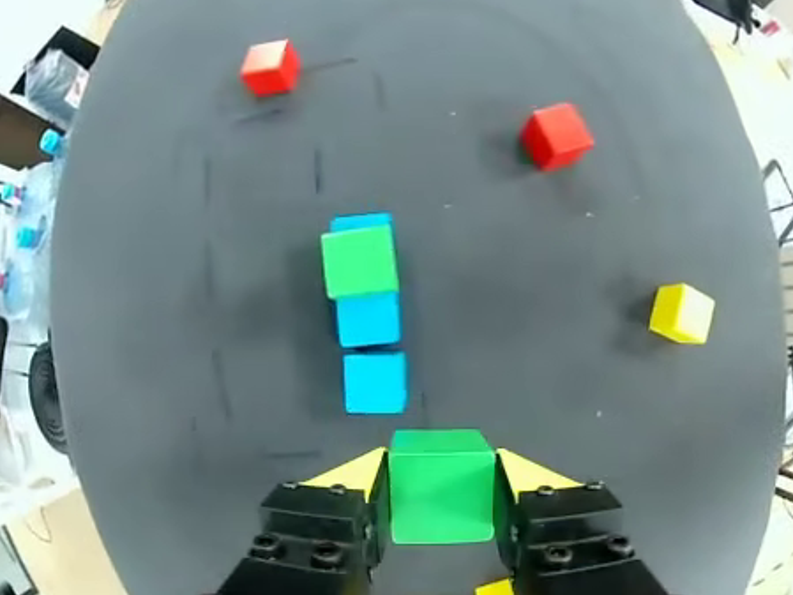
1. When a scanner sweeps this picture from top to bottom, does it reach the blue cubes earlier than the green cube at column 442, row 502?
yes
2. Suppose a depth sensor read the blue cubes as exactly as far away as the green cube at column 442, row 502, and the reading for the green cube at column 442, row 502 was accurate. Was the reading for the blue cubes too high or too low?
too low
